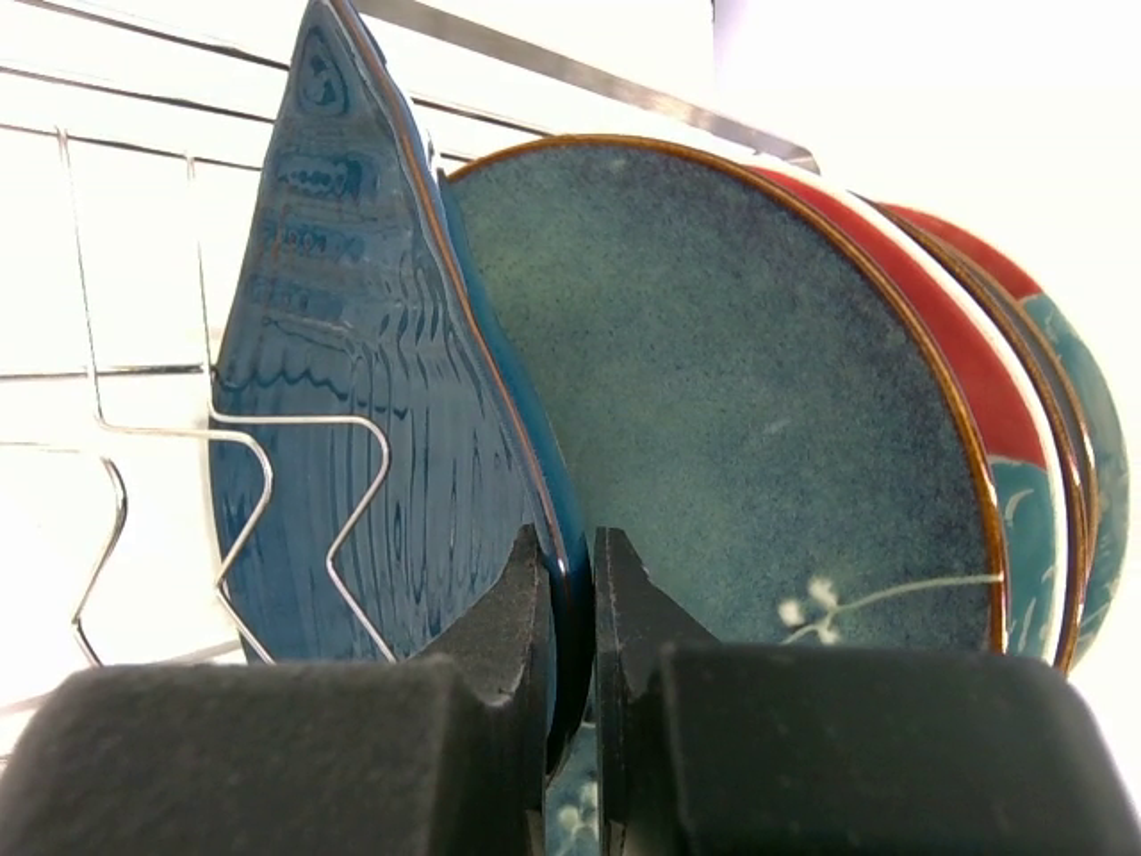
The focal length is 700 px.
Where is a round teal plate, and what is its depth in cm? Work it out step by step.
Pixel: (751, 393)
Edges: (633, 144), (823, 580)
Apparent span = sqrt((823 - 633)^2 + (580 - 144)^2) = 476 px
True span: about 10.9 cm
Depth = focal length * true span / apparent span = 700 * 10.9 / 476 = 16.0 cm
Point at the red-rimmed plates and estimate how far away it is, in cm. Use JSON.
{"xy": [1008, 419], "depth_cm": 14.3}
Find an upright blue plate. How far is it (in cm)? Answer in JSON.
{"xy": [355, 393], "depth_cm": 18.0}
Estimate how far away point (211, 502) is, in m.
0.234
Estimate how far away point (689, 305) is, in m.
0.167
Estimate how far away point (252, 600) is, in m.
0.213
